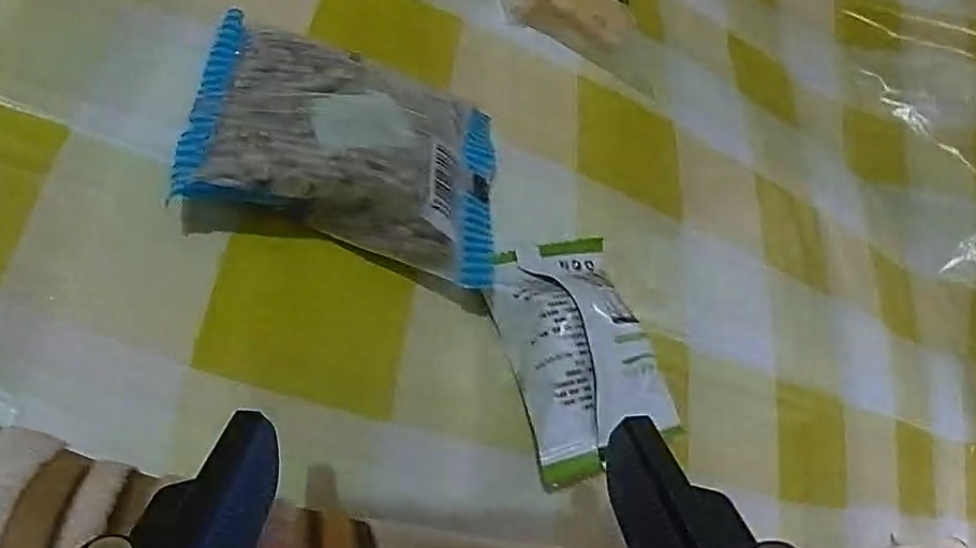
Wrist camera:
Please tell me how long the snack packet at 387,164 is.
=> Approx. 9.8 cm.
